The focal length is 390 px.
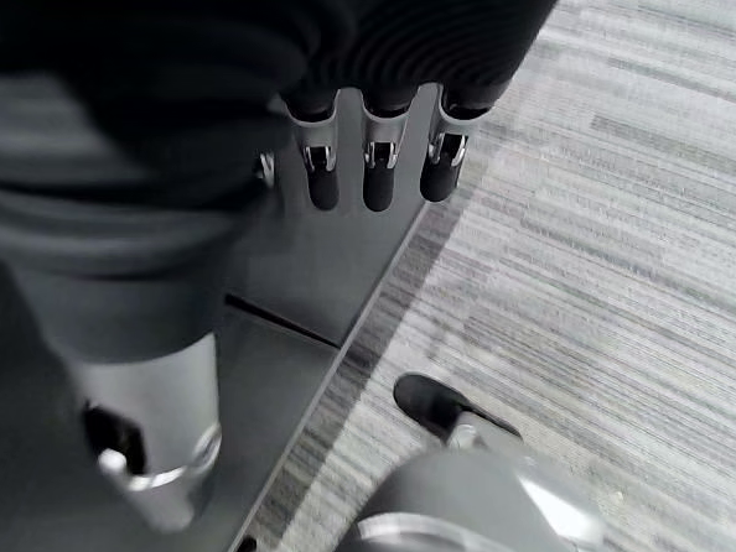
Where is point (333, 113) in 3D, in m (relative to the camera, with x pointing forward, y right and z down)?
(0.147, -0.013, -0.060)

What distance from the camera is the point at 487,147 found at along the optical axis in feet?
2.221

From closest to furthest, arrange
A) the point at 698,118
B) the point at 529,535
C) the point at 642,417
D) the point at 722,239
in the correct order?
the point at 529,535, the point at 642,417, the point at 722,239, the point at 698,118

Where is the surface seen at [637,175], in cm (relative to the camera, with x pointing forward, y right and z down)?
(62.5, 40.0, -14.9)

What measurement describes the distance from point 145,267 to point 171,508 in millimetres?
76

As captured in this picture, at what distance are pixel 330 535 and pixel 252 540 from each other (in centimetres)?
11.8

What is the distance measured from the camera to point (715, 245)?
579mm

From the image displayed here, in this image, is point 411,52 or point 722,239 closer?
point 411,52

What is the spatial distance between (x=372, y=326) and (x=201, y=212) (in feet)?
1.849

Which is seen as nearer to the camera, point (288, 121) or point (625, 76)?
point (288, 121)

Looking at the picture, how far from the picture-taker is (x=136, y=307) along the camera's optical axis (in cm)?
5.9

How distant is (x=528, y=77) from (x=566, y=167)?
0.182 m

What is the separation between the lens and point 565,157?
0.650 meters

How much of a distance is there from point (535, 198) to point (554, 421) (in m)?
0.330

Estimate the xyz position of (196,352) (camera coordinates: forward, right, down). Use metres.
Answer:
(0.073, -0.033, 0.015)

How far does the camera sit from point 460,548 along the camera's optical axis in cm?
12.0

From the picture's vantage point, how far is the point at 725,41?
0.672 m

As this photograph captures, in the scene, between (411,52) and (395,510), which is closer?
(411,52)

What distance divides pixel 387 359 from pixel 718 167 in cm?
55.6

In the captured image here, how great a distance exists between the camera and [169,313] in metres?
0.063

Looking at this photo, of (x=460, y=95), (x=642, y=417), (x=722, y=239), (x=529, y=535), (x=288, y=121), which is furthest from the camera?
(x=722, y=239)

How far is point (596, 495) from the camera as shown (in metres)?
0.506

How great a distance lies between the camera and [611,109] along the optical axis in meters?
0.664
